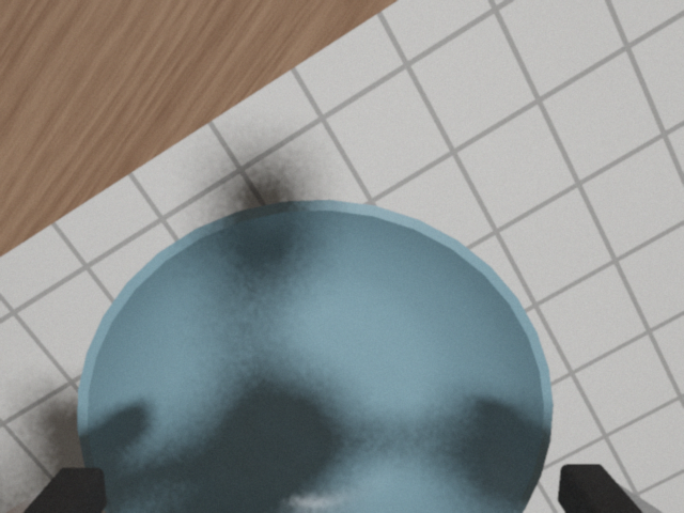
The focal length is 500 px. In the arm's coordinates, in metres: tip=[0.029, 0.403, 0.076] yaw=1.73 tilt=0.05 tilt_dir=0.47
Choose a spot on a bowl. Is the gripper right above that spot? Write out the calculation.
Bowl: pixel (315, 372)
Going straight down, the gripper lands at: (331, 366)
Offset right in the image: about -0.005 m
Offset up in the image: about -0.002 m
Image right, in the arm's axes = (cos(yaw), sin(yaw)) = (cos(1.73), sin(1.73)) = (-0.159, 0.987)
Image up, in the arm's axes = (-sin(yaw), cos(yaw)) = (-0.987, -0.159)
Move = offset right * image right + offset up * image up = -0.005 * (-0.159, 0.987) + (-0.002) * (-0.987, -0.159) = (0.003, -0.005) m
Goal = tip + move = (0.029, 0.403) + (0.003, -0.005) = (0.032, 0.398) m
Distance to move = sqrt(0.003^2 + (-0.005)^2) = 0.006 m
Lined up (within 0.02 m)? 0.006 < 0.02, so yes
